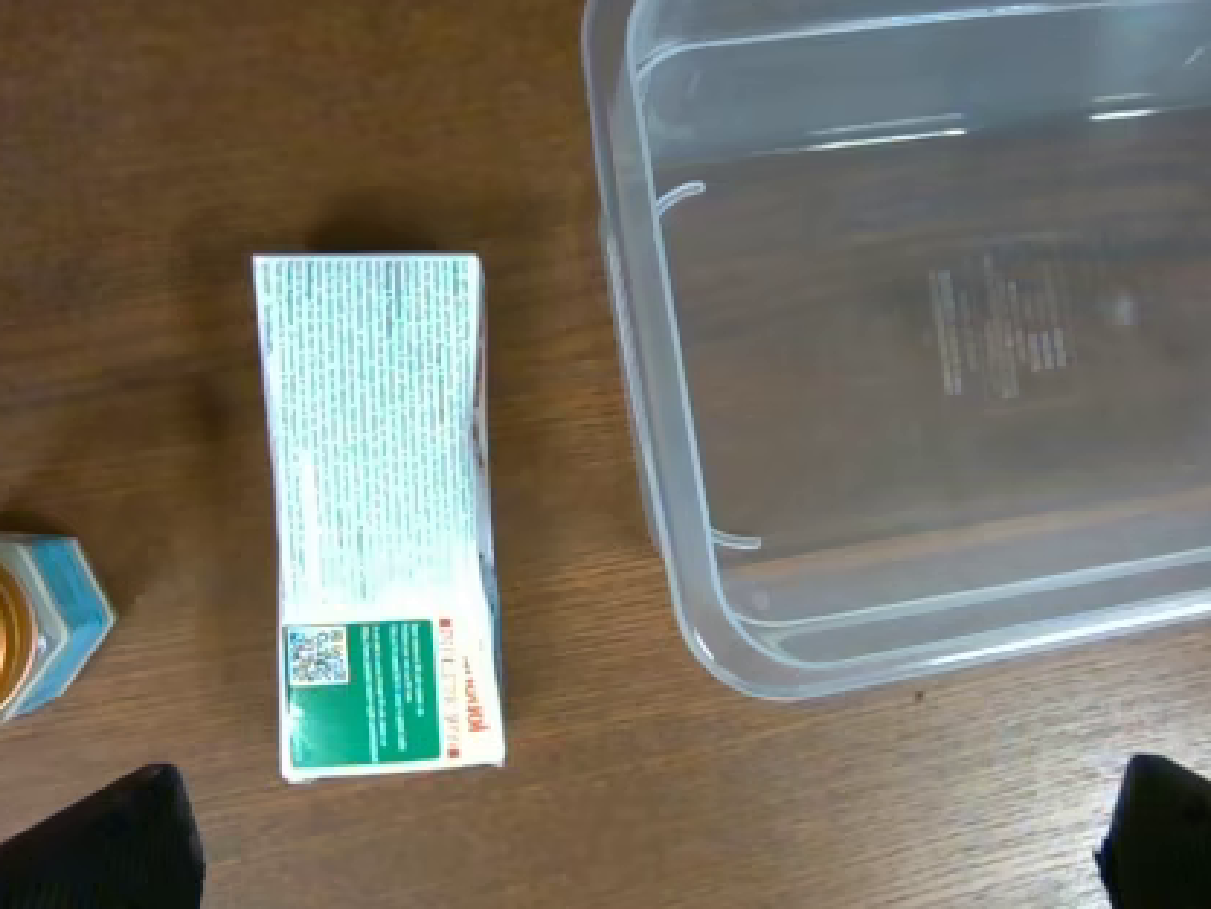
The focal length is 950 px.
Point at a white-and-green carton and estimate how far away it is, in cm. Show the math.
Position in the image: (373, 318)
Opposite edges: (366, 256), (394, 770)
Apparent span = √((394 − 366)² + (770 − 256)²) = 515 px
Real span ≈ 11.7 cm
Distance = focal length × real span ÷ apparent span = 950 × 11.7 ÷ 515 = 21.6 cm
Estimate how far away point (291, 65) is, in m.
0.242
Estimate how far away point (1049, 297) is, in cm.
27.5
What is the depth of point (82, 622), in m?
0.212
